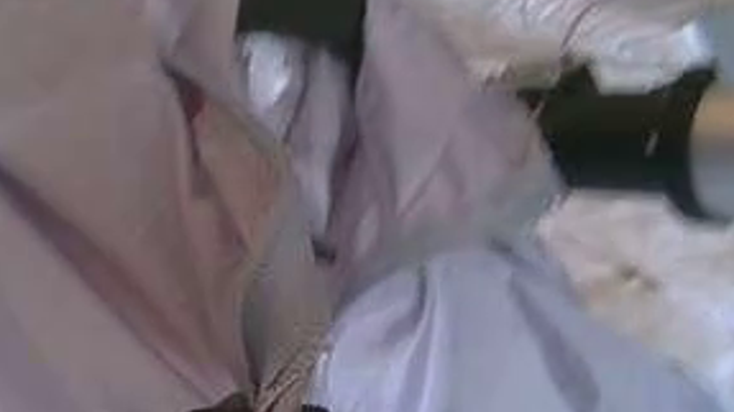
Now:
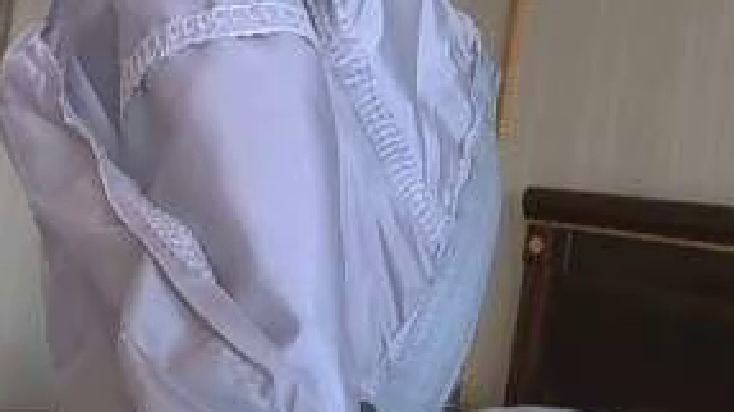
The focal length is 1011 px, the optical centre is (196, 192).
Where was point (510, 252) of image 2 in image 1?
out of view
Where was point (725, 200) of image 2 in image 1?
out of view
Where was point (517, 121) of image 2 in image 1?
out of view
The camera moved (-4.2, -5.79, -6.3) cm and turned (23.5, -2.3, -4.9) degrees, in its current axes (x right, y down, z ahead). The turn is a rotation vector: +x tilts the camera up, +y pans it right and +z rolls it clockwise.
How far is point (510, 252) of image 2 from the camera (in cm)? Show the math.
In image 1: out of view, so can't triangulate
Depth by eye ≈ 273.9 cm
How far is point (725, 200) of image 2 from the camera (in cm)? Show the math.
In image 1: out of view, so can't triangulate
Depth by eye ≈ 221.5 cm
